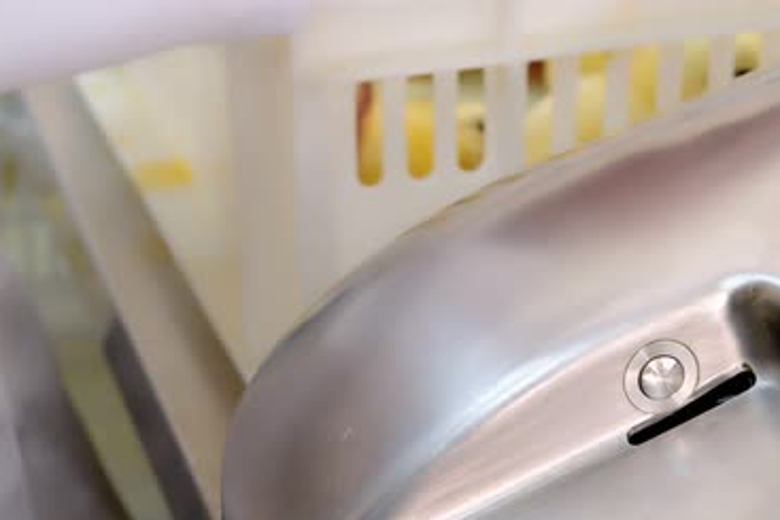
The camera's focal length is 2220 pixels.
[request] Grasp planning: width of the dark slot opening? Reply in plain English.
[reply] The dark slot opening has a width of 0.4cm.
[request] The dark slot opening: how long? Reply in plain English.
[reply] The overall length of the dark slot opening works out to 3.9cm.
